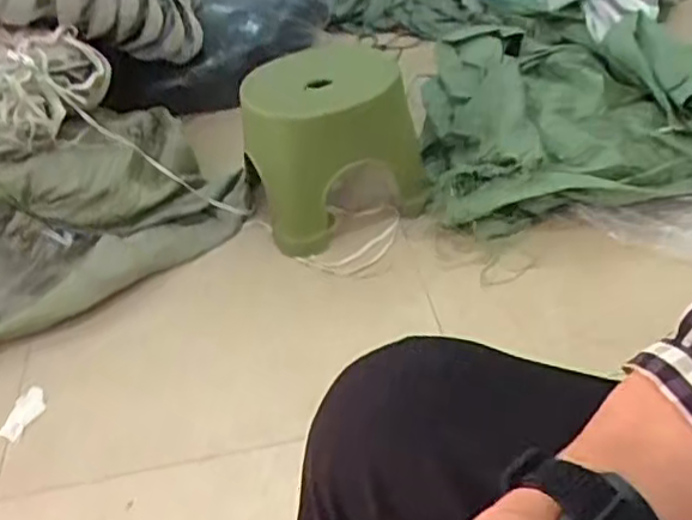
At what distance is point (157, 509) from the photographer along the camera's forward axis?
0.831m

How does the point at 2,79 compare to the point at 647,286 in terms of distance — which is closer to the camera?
the point at 647,286

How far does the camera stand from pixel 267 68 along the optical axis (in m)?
1.087

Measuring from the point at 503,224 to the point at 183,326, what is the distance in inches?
19.62

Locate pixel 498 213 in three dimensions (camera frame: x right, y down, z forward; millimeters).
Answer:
(231, -70, 1081)

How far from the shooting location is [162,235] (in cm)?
113.4

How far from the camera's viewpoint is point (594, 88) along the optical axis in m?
1.153

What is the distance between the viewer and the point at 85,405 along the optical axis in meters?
1.005

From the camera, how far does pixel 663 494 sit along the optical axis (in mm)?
275

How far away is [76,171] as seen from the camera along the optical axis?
48.48 inches

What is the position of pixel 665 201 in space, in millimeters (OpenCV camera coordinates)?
(474, -86, 1063)

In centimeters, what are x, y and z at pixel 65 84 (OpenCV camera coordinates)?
(-50.7, -31.7, 129.3)

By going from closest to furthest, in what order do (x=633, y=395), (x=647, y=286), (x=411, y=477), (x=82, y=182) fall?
(x=633, y=395)
(x=411, y=477)
(x=647, y=286)
(x=82, y=182)

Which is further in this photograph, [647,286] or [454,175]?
[454,175]

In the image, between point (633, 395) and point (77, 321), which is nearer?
point (633, 395)

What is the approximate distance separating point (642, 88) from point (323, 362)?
660mm

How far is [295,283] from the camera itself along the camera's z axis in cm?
108.9

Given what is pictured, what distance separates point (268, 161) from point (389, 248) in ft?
0.833

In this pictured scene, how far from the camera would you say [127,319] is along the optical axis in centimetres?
105.1

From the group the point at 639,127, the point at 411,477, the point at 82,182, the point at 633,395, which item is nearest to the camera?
the point at 633,395

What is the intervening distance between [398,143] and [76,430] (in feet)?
2.059

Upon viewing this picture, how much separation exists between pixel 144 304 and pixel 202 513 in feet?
1.115

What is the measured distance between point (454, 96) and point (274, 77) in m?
0.302
